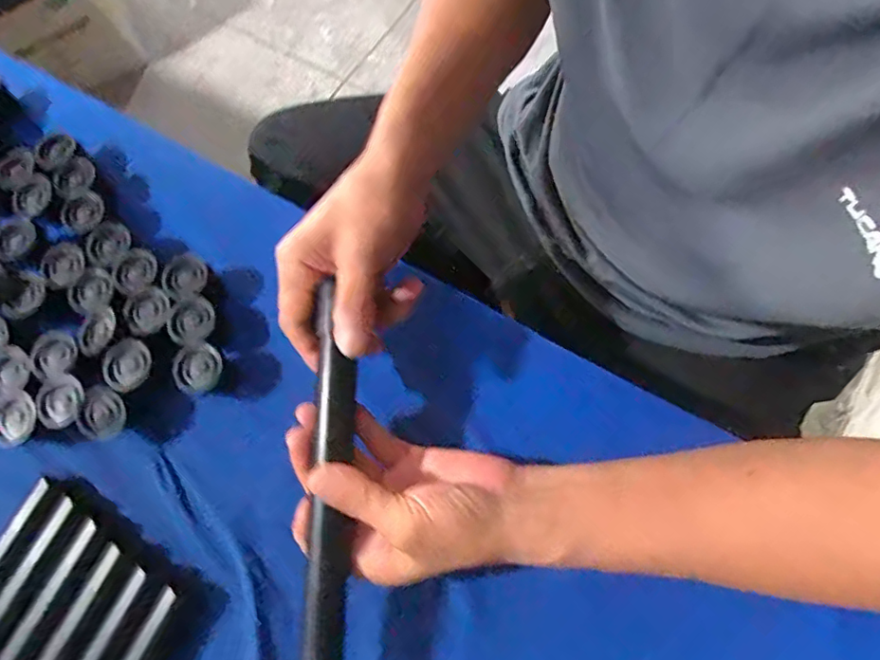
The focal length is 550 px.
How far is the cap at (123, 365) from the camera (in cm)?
39.5
